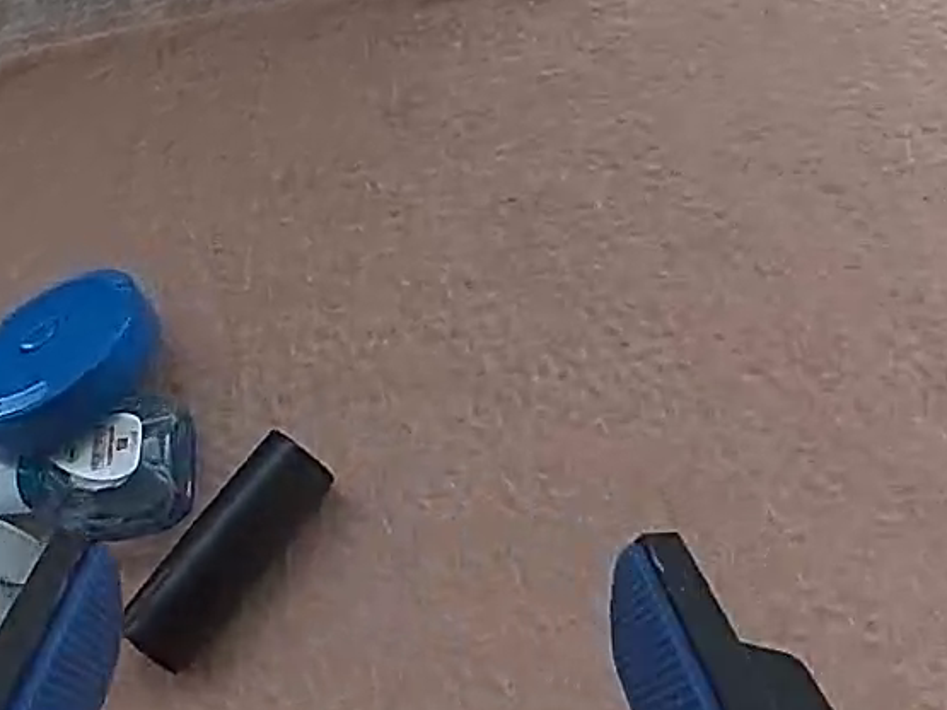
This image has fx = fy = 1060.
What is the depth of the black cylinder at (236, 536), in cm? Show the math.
Physical size ≈ 5.1 cm
Endpoints: (142, 652), (306, 452)
Apparent size = √((306 - 142)² + (652 - 452)²) = 259 px
Depth = focal length · physical size / apparent size = 1060 · 5.1 / 259 = 20.9 cm
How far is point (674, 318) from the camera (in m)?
0.211
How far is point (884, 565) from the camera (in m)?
0.175
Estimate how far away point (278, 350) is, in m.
0.230
